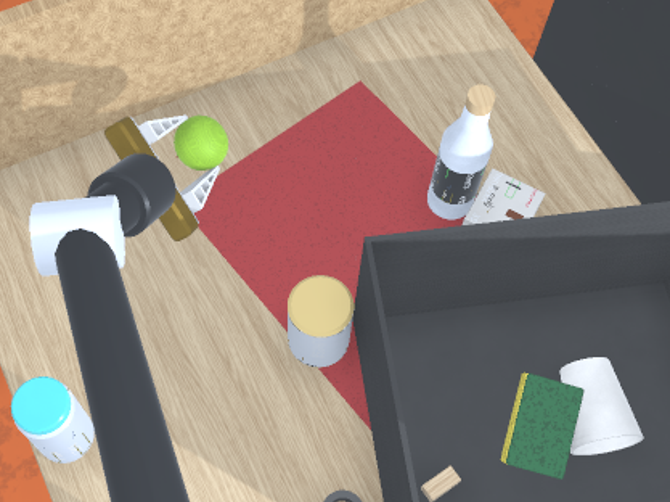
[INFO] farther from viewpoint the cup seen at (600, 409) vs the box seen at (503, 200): box
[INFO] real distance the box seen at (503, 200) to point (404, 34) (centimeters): 30.6
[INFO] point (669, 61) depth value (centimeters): 139.2
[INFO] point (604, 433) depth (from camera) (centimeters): 101.5
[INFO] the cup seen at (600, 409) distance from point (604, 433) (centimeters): 2.7
